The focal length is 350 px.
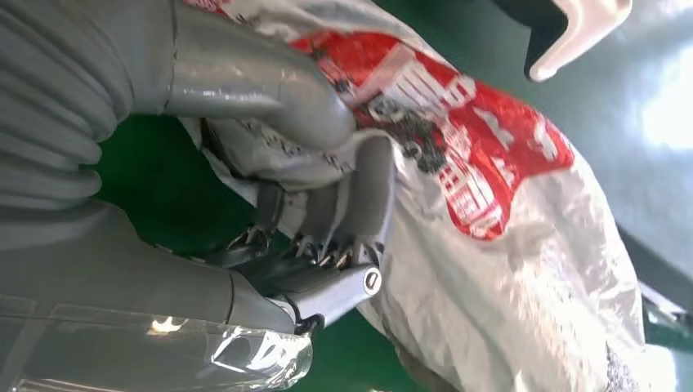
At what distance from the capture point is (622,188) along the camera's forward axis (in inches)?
10.67

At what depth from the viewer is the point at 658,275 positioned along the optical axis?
0.30m

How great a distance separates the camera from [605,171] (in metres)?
0.27

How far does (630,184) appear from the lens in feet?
0.91

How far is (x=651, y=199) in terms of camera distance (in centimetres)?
28.3

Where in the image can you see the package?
(507, 246)
